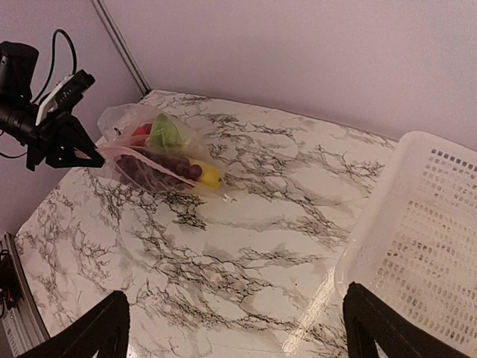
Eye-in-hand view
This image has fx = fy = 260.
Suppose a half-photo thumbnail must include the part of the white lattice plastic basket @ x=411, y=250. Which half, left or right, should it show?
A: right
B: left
A: right
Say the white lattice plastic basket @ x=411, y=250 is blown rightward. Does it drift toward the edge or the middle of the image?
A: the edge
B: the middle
A: the edge
